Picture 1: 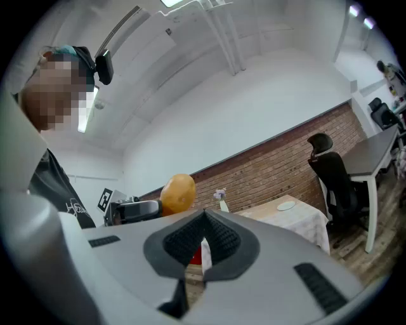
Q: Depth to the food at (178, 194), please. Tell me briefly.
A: Maybe 0.17 m.
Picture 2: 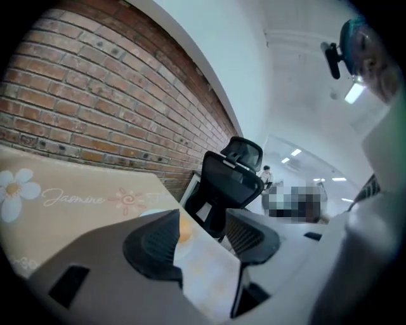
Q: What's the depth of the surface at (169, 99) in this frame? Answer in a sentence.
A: The depth is 0.49 m.
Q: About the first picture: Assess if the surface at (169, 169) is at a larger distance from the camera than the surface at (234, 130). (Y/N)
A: Y.
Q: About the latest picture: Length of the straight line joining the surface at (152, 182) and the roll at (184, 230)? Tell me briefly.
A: 0.26 m or so.
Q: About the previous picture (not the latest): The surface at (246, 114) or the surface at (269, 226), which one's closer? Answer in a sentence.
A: It looks like the surface at (269, 226) is nearer.
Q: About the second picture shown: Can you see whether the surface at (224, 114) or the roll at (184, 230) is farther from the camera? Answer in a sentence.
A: The surface at (224, 114) is further away.
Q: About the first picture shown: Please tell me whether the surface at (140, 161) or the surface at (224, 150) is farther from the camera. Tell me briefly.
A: The surface at (140, 161).
